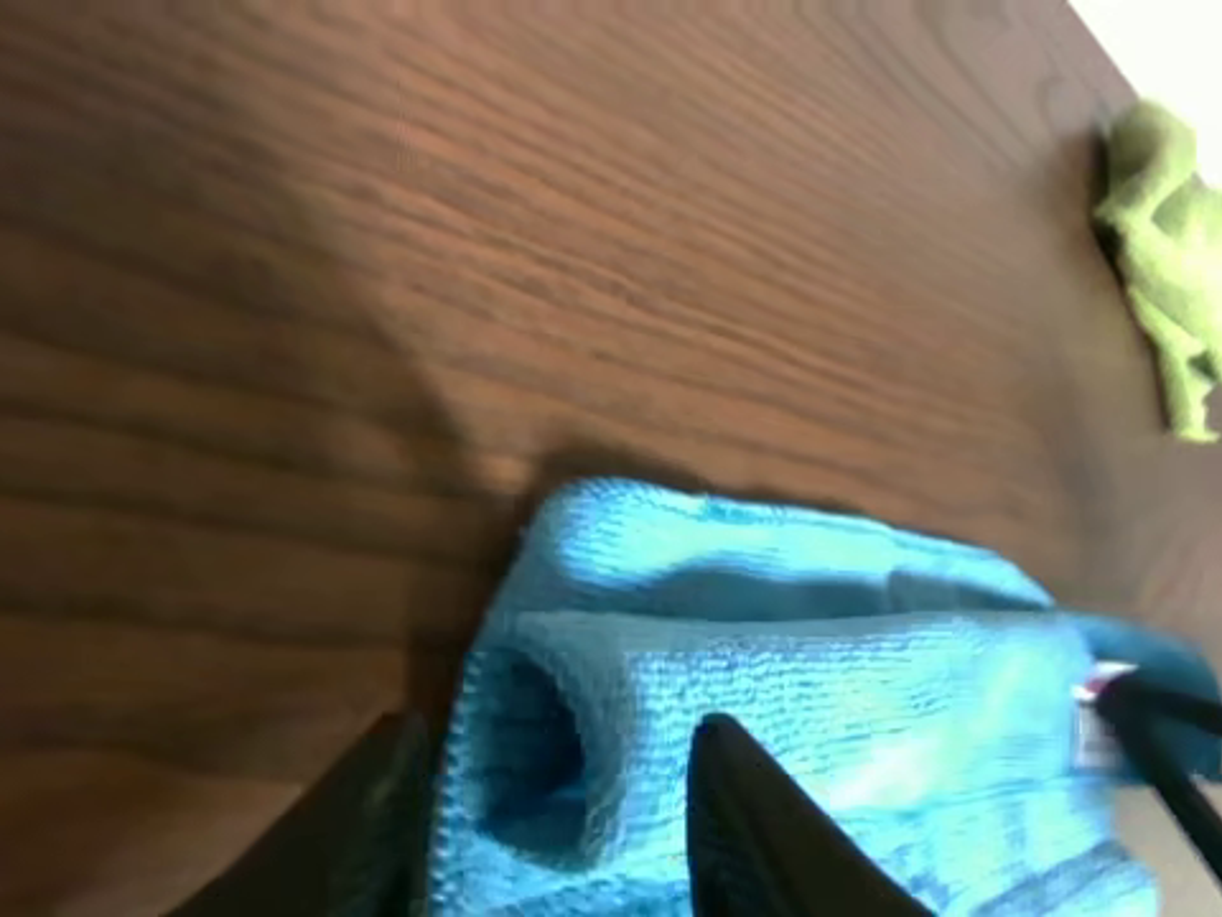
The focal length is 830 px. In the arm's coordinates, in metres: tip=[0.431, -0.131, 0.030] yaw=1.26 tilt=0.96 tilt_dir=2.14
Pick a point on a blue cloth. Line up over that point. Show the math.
Blue cloth: pixel (854, 632)
Going straight down, the gripper lands at: (365, 727)
Error right in the picture: about 0.097 m
Error up in the picture: about 0.015 m
Picture right, in the arm's axes = (cos(yaw), sin(yaw)) = (cos(1.26), sin(1.26)) = (0.306, 0.952)
Picture up, in the arm's axes = (-sin(yaw), cos(yaw)) = (-0.952, 0.306)
Move = error right * picture right + error up * picture up = 0.097 * (0.306, 0.952) + 0.015 * (-0.952, 0.306) = (0.015, 0.097) m
Goal = tip + move = (0.431, -0.131) + (0.015, 0.097) = (0.446, -0.034) m
Distance to move = sqrt(0.015^2 + 0.097^2) = 0.098 m
Lined up already (within 0.02 m)? 0.098 >= 0.02, so no
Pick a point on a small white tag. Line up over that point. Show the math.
Small white tag: pixel (1095, 755)
Going straight down, the gripper lands at: (365, 727)
Error right in the picture: about 0.261 m
Error up in the picture: about -0.021 m
Picture right, in the arm's axes = (cos(yaw), sin(yaw)) = (cos(1.26), sin(1.26)) = (0.306, 0.952)
Picture up, in the arm's axes = (-sin(yaw), cos(yaw)) = (-0.952, 0.306)
Move = error right * picture right + error up * picture up = 0.261 * (0.306, 0.952) + (-0.021) * (-0.952, 0.306) = (0.100, 0.242) m
Goal = tip + move = (0.431, -0.131) + (0.100, 0.242) = (0.531, 0.111) m
Distance to move = sqrt(0.100^2 + 0.242^2) = 0.262 m
Lined up already (within 0.02 m)? 0.262 >= 0.02, so no
